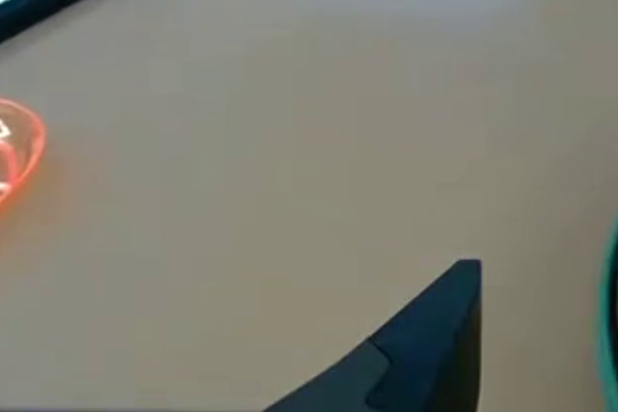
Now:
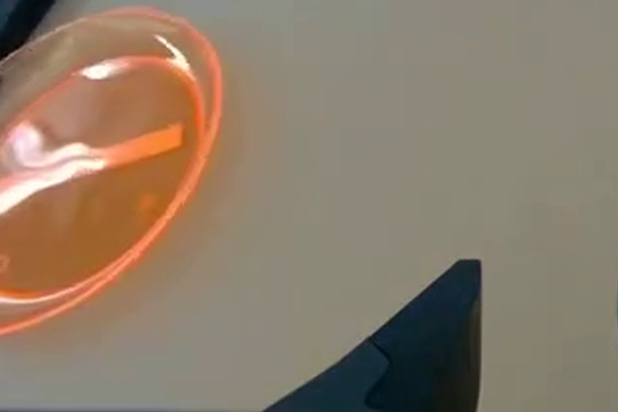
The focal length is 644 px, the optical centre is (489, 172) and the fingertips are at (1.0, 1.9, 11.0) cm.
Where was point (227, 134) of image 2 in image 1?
[29, 196]
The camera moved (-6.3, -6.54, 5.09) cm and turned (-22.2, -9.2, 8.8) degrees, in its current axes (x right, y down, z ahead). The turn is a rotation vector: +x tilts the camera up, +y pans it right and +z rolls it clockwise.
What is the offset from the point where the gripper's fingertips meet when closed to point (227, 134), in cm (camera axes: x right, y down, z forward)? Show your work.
In image 1: (29, 196)
Lens distortion: small
Corrected for the turn = (29, 196) rotated by (22.2, 9.2, -8.8) degrees = (146, 9)
Shift in y = 9 - 134 = -125 px
Pixels from centre = 9 - 172 = -163 px
Depth = (focal length * move down - pixels from centre * move ahead) / shift = (644 * (-6.54) - (-163) * 5.09) / (-125) = (-4211.76 - (-829.67)) / (-125) = -3382.09 / (-125) = 27.1 cm
Right of the camera = (x - centre x) * depth / focal length = (227 - 489) * 27.1 / 644 = -11.0 cm
Down from the camera = (y - centre y) * depth / focal length = (134 - 172) * 27.1 / 644 = -1.6 cm
Offset = (right, down, depth) - fingertips = (-11.0, -1.6, 27.1) - (1.0, 1.9, 11.0) = (-12.0, -3.5, 16.1) cm
Would closing now pinch that exact spot? no
